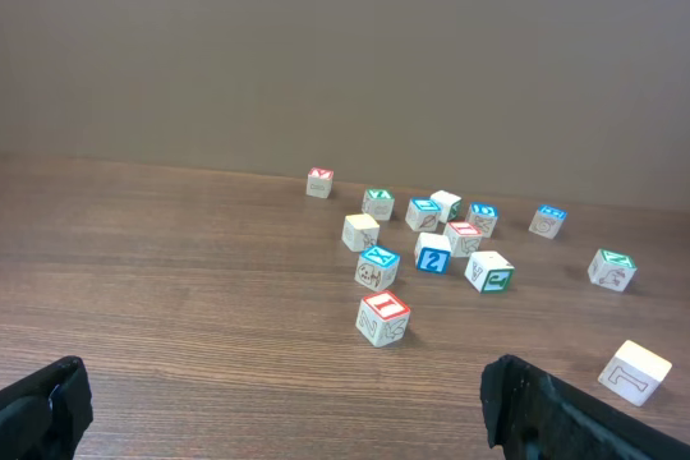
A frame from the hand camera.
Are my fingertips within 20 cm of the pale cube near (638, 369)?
No.
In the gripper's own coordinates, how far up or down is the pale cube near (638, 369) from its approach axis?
Down: 15.4 cm.
